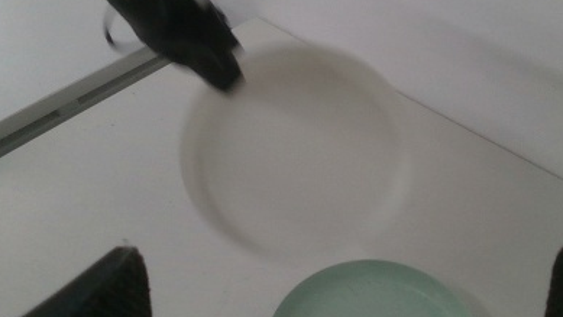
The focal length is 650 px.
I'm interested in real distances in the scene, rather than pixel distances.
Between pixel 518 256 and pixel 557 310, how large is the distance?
1.789 feet

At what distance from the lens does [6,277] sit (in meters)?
0.641

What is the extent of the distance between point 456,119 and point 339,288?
27.1 centimetres

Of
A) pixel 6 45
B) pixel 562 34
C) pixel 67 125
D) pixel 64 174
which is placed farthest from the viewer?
pixel 6 45

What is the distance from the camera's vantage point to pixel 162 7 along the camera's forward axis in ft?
1.336

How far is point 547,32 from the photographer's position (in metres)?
0.603

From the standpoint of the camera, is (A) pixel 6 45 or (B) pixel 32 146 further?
(A) pixel 6 45

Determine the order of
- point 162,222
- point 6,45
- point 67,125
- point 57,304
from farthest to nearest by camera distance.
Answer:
point 6,45 > point 67,125 > point 162,222 > point 57,304

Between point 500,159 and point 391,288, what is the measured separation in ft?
0.697

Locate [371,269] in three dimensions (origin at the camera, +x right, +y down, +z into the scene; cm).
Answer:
(8.4, 10.4, 61.7)

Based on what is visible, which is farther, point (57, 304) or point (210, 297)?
point (210, 297)

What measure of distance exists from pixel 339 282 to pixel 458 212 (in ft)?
0.493

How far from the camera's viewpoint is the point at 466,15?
663 mm

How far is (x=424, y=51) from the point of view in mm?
736

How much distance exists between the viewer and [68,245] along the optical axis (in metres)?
0.664

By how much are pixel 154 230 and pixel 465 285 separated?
1.012ft

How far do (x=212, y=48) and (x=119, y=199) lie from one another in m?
0.325

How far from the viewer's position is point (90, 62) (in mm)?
881

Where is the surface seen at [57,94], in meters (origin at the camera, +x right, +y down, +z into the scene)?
(-0.286, -0.082, 0.844)

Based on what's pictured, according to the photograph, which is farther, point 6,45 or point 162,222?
point 6,45

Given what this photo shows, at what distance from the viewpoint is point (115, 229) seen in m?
0.675

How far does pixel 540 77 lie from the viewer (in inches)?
25.17

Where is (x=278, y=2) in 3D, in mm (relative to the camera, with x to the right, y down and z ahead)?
(-4, -214, 888)
